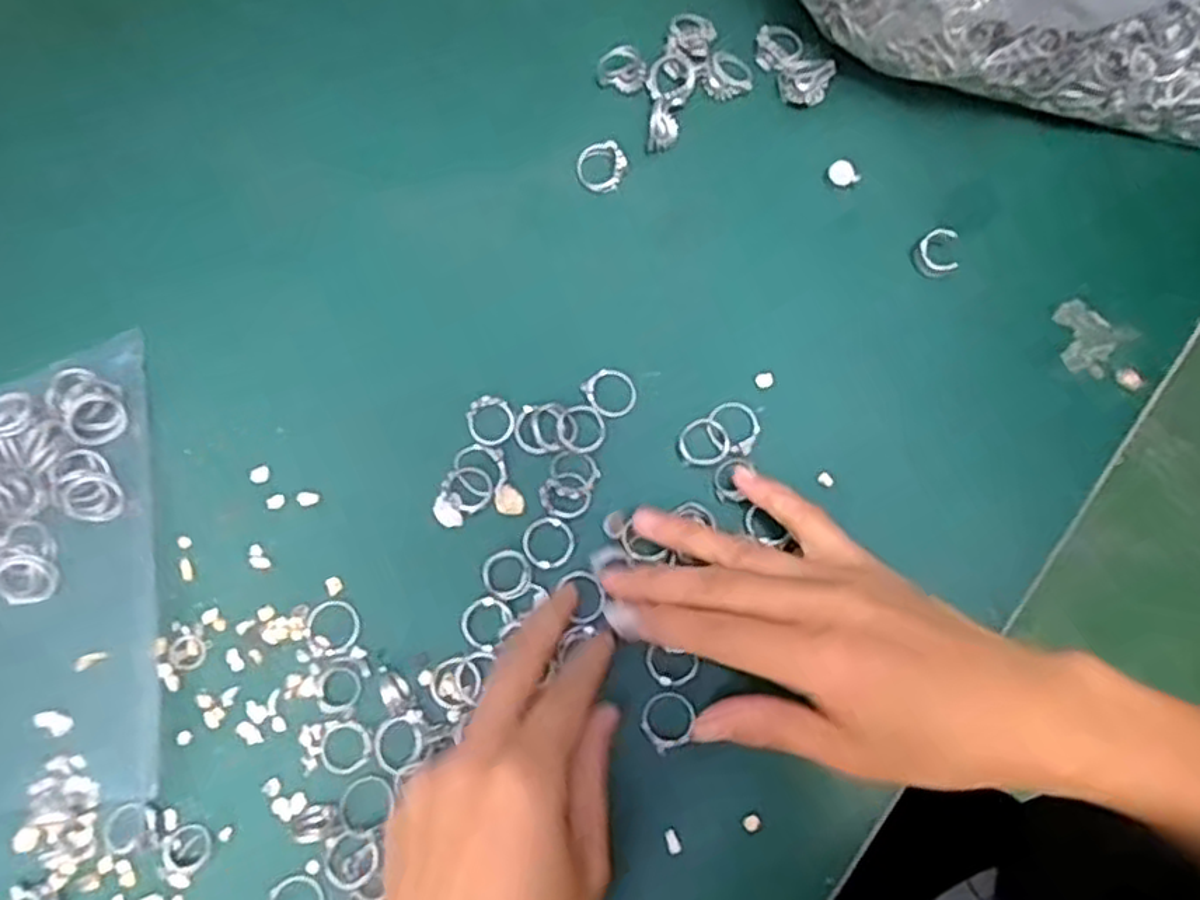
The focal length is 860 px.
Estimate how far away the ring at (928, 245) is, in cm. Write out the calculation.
Edges: (935, 228), (935, 277)
True size ≈ 2.1 cm
Apparent size = 277 − 228 = 49 px
Depth = focal length × true size / apparent size = 860 × 2.1 / 49 = 36.9 cm
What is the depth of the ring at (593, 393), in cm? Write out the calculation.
Edges: (581, 391), (637, 391)
True size ≈ 2.4 cm
Apparent size = 637 − 581 = 56 px
Depth = focal length × true size / apparent size = 860 × 2.4 / 56 = 36.9 cm
